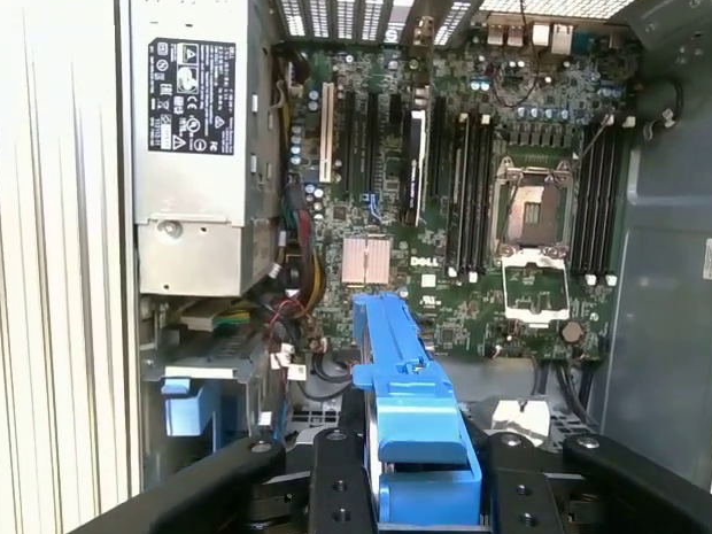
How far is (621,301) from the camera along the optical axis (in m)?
0.442

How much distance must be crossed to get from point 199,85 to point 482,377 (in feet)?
1.231

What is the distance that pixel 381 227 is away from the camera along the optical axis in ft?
1.428

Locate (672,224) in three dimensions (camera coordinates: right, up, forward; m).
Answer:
(0.269, 0.036, 0.381)

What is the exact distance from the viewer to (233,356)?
0.336 m

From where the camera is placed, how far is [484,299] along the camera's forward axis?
44.7 centimetres

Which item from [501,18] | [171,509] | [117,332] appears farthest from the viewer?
[501,18]

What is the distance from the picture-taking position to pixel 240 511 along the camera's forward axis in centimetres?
9.9

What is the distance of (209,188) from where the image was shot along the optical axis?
0.279 meters

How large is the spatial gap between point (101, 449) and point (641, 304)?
1.490 ft

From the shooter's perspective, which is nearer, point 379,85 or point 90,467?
point 90,467

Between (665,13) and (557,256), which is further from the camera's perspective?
(557,256)

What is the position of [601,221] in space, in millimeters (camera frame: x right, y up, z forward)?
(240, 45, 440)

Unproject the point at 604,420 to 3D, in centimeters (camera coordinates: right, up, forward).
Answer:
(25.6, -15.9, 46.1)

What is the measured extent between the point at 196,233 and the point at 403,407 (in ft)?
0.712

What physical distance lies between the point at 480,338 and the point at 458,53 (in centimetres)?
27.2

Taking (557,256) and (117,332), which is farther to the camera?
(557,256)

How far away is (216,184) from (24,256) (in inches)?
5.06

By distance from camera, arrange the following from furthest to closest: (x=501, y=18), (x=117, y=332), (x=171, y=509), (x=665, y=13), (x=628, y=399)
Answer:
(x=628, y=399)
(x=501, y=18)
(x=665, y=13)
(x=117, y=332)
(x=171, y=509)

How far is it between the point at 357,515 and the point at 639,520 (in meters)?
0.060

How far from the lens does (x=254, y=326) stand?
384mm

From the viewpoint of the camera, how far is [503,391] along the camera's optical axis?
47.5 centimetres

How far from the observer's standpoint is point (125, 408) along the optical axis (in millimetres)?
292
